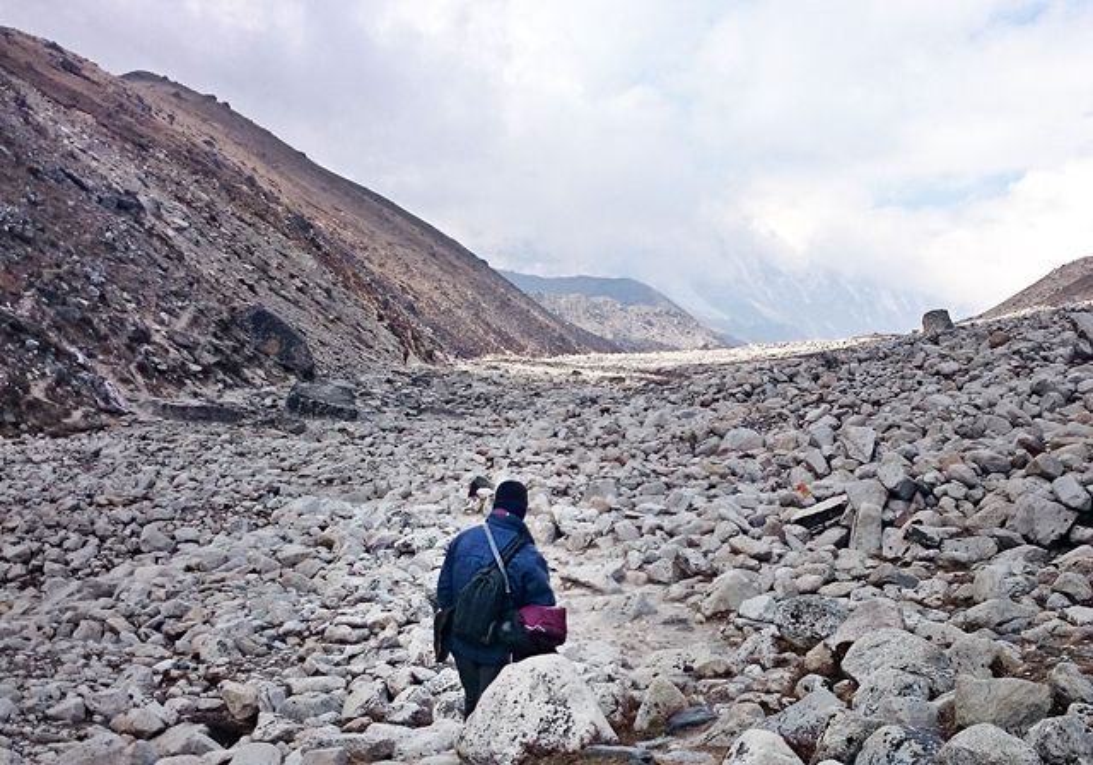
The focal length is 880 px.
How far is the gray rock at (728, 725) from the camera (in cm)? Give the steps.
Edges: (701, 747), (758, 703)
Actual size: about 42.4 cm
Size in the image = sqrt((758 - 701)^2 + (747 - 703)^2) = 72 px
Depth = focal length * actual size / size in the image = 880 * 42.4 / 72 = 518.2 cm
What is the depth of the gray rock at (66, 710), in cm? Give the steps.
Edges: (46, 711), (87, 711)
Actual size: about 31.3 cm
Size in the image = 87 - 46 = 41 px
Depth = focal length * actual size / size in the image = 880 * 31.3 / 41 = 671.8 cm
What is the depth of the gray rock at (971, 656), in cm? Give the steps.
Edges: (945, 653), (998, 653)
Actual size: about 31.9 cm
Size in the image = 998 - 945 = 53 px
Depth = focal length * actual size / size in the image = 880 * 31.9 / 53 = 529.7 cm
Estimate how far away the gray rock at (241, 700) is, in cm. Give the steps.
Edges: (238, 681), (238, 720)
Actual size: about 29.3 cm
Size in the image = 720 - 681 = 39 px
Depth = focal length * actual size / size in the image = 880 * 29.3 / 39 = 661.1 cm
